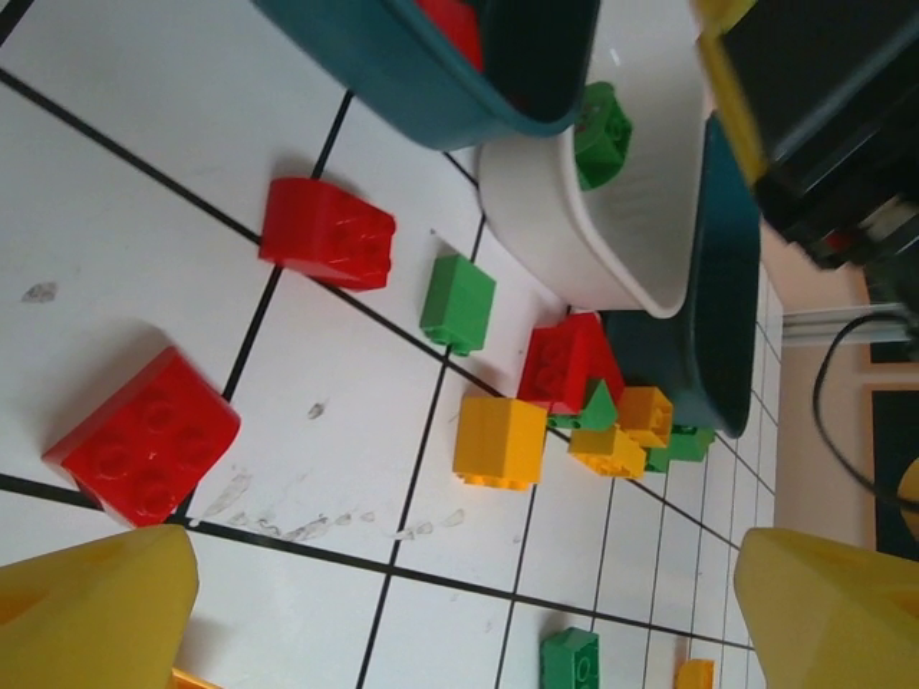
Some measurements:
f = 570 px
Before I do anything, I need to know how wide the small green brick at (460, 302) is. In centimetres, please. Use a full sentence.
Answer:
To grasp the small green brick at (460, 302), the gripper must open about 3.5 centimetres.
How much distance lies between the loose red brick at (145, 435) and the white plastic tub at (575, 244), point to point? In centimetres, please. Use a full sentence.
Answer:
The straight-line distance between the loose red brick at (145, 435) and the white plastic tub at (575, 244) is 21.0 centimetres.
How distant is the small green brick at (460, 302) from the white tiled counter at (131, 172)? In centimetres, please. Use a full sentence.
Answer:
The 3D distance between the white tiled counter at (131, 172) and the small green brick at (460, 302) comes to 14.4 centimetres.
